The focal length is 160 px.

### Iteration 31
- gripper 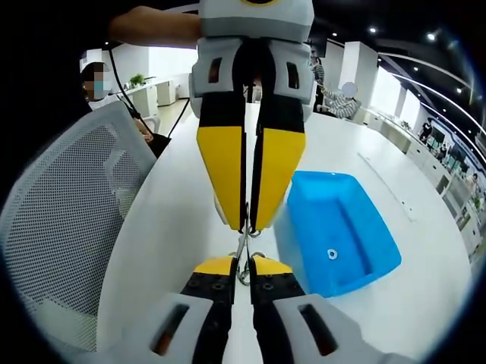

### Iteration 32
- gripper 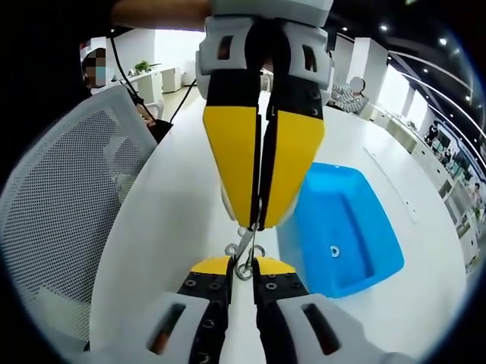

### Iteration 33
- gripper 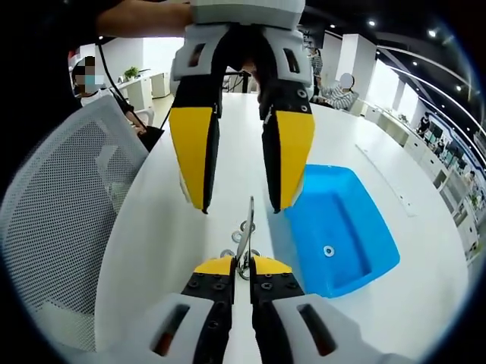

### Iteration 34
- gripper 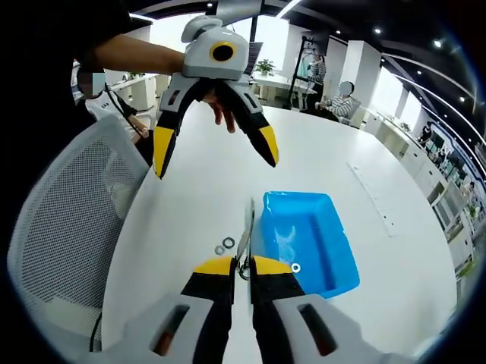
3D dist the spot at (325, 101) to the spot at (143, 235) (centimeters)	267
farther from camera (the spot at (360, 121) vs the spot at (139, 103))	spot at (360, 121)
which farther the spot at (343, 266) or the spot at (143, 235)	spot at (143, 235)
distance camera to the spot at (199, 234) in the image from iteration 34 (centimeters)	23
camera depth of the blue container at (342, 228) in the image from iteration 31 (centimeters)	20
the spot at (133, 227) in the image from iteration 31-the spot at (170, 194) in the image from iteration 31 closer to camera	spot at (133, 227) in the image from iteration 31
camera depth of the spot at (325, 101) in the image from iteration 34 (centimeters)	200
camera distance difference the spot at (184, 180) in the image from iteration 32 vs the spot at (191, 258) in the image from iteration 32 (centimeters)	8
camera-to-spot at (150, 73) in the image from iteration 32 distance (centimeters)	211
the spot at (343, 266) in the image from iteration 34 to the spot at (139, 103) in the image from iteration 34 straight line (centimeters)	368
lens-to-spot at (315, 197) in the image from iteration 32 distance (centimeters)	22
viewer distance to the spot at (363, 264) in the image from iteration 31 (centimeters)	15
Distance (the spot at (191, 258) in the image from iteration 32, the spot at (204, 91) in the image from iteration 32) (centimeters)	15
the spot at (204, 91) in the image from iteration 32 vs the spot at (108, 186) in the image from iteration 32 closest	spot at (204, 91) in the image from iteration 32
